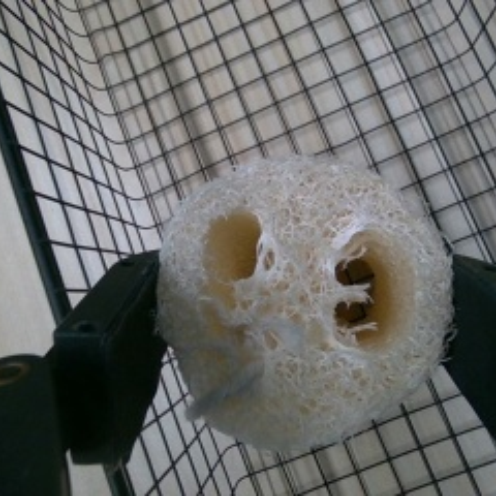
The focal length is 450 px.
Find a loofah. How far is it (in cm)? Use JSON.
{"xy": [304, 304], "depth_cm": 8.0}
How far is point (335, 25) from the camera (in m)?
0.184
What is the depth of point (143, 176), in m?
0.190
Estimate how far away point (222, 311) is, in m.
0.082
